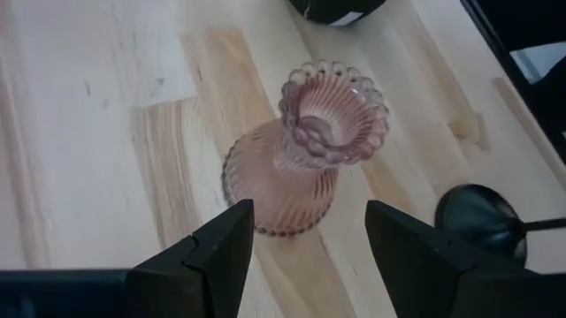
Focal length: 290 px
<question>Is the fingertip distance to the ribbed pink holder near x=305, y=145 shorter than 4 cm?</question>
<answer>yes</answer>
